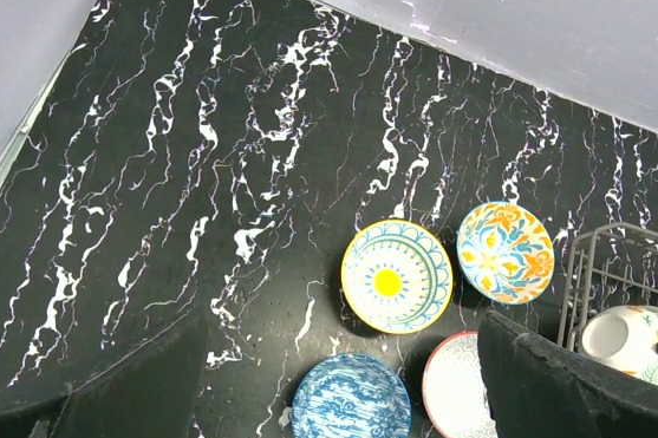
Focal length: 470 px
The blue-dotted bowl at 396,263 is the target; the vertical direction the blue bowl at 351,404 needs to travel in the image is up.
Horizontal side of the fingertips where the blue-dotted bowl at 396,263 appears: right
